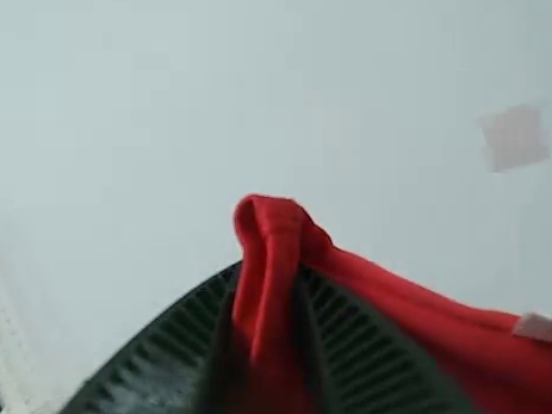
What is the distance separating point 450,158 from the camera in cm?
52.6

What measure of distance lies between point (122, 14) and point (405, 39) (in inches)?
12.11

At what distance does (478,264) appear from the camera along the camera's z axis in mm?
533

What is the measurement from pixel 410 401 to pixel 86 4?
24.28 inches

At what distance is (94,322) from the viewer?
0.665 m

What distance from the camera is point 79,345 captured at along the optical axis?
676 millimetres

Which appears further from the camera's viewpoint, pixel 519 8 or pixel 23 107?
pixel 23 107

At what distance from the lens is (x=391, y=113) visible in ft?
1.759

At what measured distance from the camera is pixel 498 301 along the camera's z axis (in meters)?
0.538

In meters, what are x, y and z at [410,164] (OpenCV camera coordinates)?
(0.136, -0.043, 0.537)

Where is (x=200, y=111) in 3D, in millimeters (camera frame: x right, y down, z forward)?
(-82, -104, 588)

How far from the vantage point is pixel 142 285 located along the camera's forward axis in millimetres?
641

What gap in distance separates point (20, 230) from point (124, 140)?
180mm

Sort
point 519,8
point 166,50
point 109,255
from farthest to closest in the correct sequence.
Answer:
point 109,255, point 166,50, point 519,8

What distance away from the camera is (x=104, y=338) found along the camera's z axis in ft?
2.183

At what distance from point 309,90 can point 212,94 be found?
4.20 inches

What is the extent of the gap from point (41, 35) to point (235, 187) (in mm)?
283

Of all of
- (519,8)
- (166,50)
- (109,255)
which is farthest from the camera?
(109,255)

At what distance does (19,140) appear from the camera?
2.127ft

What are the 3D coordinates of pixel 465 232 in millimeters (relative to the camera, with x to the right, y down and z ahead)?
(190, 25, 532)

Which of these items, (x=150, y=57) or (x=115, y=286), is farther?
(x=115, y=286)

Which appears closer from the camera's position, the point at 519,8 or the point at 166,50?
the point at 519,8

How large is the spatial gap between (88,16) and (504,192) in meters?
0.481
